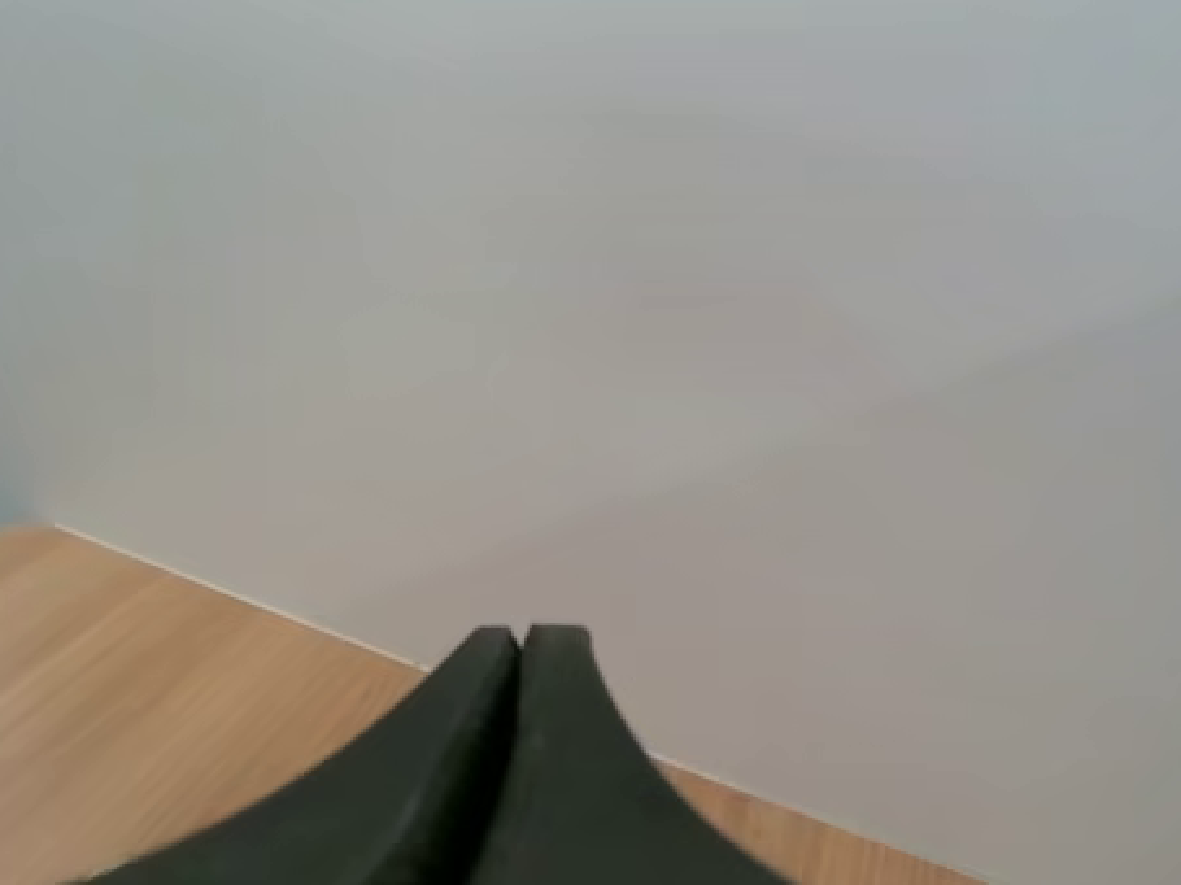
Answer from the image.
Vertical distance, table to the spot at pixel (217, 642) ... 0 mm
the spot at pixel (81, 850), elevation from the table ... 0 mm
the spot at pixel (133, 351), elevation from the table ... 165 mm
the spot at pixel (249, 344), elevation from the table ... 191 mm
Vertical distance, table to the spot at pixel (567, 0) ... 388 mm
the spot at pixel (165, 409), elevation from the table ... 129 mm
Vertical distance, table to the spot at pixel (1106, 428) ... 258 mm
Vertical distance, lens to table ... 448 mm
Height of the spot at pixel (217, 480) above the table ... 86 mm
